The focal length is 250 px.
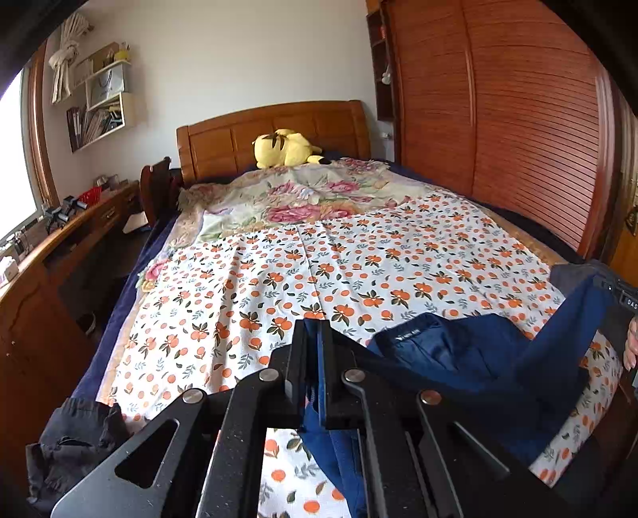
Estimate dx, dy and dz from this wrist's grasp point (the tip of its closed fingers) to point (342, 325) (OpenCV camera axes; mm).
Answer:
(63, 77, 351)

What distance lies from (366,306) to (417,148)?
130.1 centimetres

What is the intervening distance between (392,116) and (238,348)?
1.891 m

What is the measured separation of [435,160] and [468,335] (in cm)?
117.9

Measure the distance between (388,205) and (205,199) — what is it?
100.0 centimetres

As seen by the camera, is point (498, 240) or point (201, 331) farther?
point (498, 240)

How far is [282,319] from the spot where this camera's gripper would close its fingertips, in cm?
39.2

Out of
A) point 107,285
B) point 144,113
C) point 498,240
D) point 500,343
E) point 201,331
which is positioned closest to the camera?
point 500,343

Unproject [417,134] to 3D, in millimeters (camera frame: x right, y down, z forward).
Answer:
(664, -849, 1275)

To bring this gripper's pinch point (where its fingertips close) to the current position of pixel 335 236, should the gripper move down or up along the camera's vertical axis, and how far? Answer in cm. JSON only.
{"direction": "up", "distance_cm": 14.0}

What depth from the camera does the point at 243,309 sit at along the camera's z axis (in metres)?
0.524

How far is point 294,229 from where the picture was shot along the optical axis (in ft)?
2.820

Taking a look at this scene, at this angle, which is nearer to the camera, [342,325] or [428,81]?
[342,325]

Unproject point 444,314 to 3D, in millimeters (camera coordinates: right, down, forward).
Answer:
(280, 96, 459)

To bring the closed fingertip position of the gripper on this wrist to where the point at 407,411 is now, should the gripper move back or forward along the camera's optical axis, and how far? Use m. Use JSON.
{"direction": "back", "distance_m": 0.067}

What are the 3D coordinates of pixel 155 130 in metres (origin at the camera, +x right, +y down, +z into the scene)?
(-1.184, -1.056, 1.367)

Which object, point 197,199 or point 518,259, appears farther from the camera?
point 197,199

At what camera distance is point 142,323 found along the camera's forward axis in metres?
0.511

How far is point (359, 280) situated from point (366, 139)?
1.578 metres

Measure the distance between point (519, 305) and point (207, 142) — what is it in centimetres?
189.4

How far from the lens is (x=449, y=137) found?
101.5 cm

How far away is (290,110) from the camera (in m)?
1.521

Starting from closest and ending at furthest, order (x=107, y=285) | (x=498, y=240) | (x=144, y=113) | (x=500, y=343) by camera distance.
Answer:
(x=500, y=343) → (x=498, y=240) → (x=107, y=285) → (x=144, y=113)

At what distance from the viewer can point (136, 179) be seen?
1.508m

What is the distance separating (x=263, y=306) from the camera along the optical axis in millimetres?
543

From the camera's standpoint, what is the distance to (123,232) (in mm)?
1204

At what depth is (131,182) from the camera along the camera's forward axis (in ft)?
4.785
